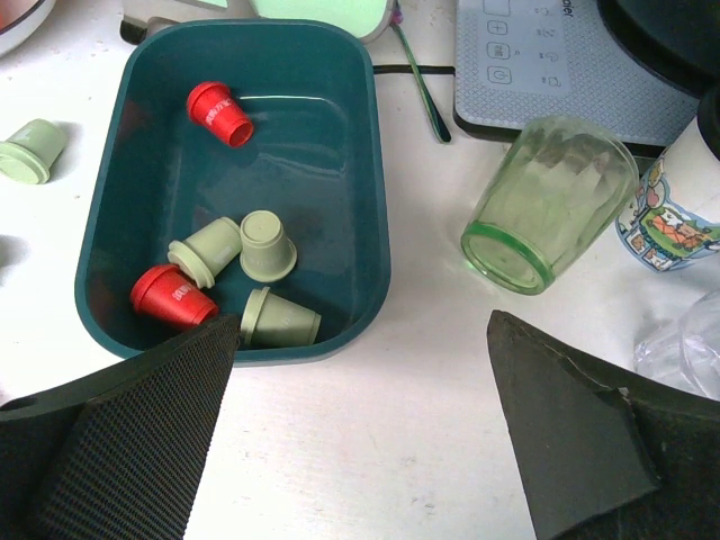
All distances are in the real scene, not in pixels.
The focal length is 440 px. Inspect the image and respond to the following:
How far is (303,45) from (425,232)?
163 millimetres

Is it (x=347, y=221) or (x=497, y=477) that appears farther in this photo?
(x=347, y=221)

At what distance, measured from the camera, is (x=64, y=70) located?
0.37m

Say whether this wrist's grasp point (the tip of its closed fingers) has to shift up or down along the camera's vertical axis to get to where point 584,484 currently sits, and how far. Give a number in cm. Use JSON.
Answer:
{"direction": "down", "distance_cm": 2.4}

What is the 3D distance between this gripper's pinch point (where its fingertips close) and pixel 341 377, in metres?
0.14

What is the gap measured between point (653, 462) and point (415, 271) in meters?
0.24

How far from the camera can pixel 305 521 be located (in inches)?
9.54

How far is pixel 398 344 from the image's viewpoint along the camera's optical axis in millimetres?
286

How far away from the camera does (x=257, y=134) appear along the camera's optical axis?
0.35 m

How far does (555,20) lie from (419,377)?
0.30 m

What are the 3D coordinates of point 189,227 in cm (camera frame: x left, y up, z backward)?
(12.3, 3.2, -31.1)

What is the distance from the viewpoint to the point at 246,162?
336mm

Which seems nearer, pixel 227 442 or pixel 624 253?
pixel 227 442

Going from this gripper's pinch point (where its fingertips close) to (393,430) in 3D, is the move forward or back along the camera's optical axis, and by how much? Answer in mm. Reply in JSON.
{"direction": "forward", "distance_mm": 116}

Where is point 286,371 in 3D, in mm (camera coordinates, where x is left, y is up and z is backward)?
(48, -62, -275)

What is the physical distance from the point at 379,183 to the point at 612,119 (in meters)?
0.18

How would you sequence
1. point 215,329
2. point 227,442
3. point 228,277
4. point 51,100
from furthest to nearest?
point 51,100, point 228,277, point 227,442, point 215,329

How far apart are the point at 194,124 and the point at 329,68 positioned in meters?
0.11

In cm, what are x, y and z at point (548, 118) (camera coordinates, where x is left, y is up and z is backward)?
(-11.7, 9.8, -27.8)

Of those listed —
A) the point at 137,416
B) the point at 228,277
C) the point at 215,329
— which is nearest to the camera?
the point at 137,416

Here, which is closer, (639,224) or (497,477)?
(497,477)

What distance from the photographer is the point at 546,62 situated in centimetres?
33.2

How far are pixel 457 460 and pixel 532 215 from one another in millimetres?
151

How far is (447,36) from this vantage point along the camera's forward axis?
40.5cm

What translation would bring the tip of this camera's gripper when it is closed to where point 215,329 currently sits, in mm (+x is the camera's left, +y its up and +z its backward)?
(38, 1, 19)

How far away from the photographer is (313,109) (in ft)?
1.17

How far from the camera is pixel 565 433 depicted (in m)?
0.09
